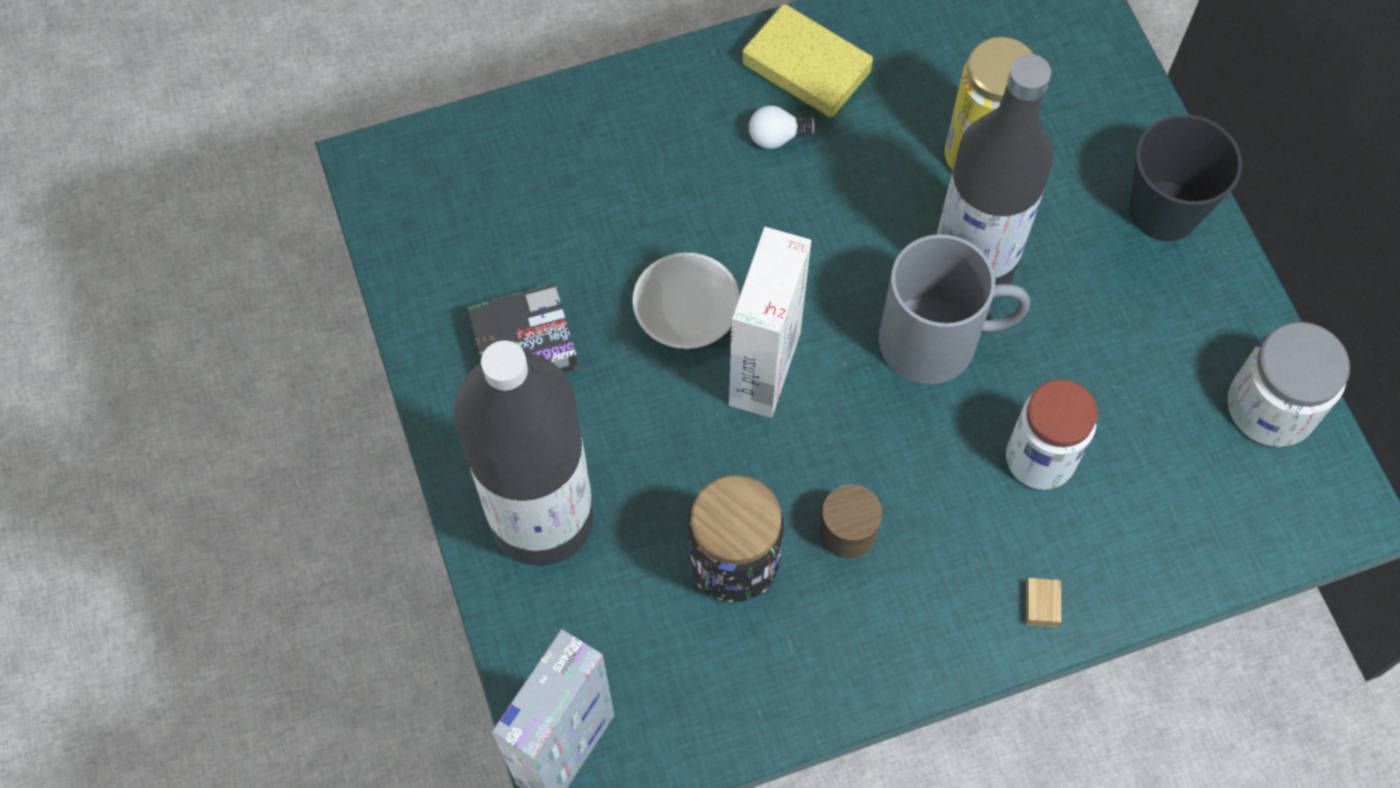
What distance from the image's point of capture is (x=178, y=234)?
236.7cm

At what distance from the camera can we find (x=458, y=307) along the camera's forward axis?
156.7 centimetres

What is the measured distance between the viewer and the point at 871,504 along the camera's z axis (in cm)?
144.1

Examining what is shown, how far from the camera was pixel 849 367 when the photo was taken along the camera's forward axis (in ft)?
5.062

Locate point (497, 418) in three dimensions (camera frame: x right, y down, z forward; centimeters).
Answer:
(-14.2, 1.7, 123.3)

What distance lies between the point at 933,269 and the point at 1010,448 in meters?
0.168

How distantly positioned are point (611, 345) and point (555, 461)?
0.285 m

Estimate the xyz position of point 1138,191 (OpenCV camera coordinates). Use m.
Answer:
(0.385, -0.178, 1.548)

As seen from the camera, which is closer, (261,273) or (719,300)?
(719,300)

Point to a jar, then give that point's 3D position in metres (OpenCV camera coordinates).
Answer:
(1288, 384), at (0.477, -0.008, 1.431)

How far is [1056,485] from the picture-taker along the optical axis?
1486 mm

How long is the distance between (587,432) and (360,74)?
113.1 cm

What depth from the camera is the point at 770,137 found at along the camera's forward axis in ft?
5.263

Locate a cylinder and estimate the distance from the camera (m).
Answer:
[850,521], 1.436 m

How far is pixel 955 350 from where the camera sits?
1.480 m

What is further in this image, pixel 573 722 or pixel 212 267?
pixel 212 267

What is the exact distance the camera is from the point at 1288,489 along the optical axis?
4.909ft

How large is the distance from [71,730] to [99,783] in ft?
0.248
